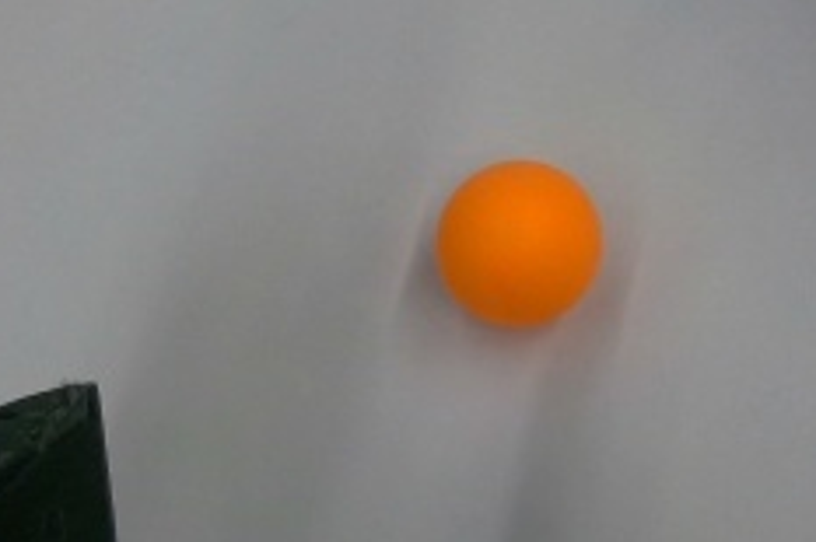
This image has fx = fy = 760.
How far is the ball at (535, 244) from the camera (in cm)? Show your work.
True span ≈ 4.0 cm
Endpoints: (436, 244), (604, 244)
Apparent span = 604 - 436 = 168 px
Depth = focal length · true span / apparent span = 760 · 4.0 / 168 = 18.1 cm
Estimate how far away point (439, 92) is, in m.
0.23
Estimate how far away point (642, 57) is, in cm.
22.1
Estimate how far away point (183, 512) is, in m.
0.21
